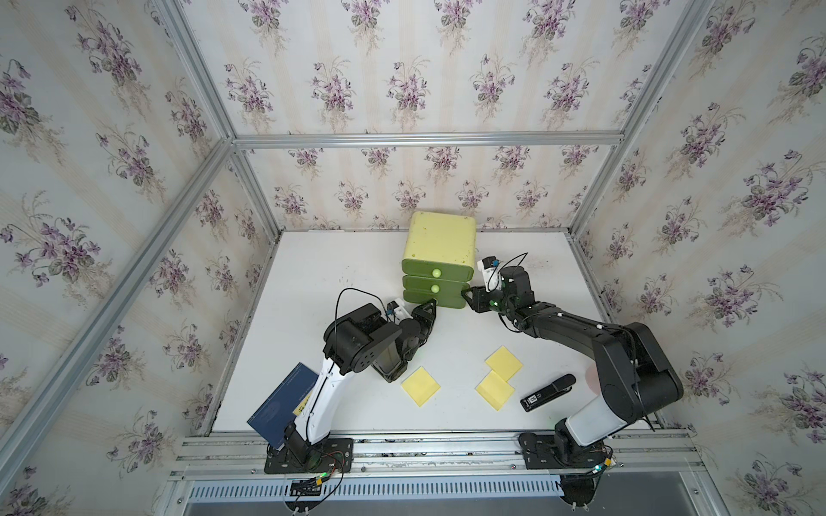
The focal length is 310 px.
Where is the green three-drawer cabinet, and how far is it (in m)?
(439, 249), 0.883 m
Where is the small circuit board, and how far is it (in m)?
(305, 485), 0.721 m
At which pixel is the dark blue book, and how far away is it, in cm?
(272, 418), 78.9 cm
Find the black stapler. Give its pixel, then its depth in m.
(559, 388), 0.803 m
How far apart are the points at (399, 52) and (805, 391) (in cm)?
111.3
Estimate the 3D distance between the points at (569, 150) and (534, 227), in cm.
33.4
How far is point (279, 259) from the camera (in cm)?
116.5
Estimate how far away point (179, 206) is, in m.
0.736
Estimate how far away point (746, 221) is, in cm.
67.2
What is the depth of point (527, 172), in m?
1.093
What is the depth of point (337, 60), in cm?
82.4
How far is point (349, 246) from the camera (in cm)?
126.9
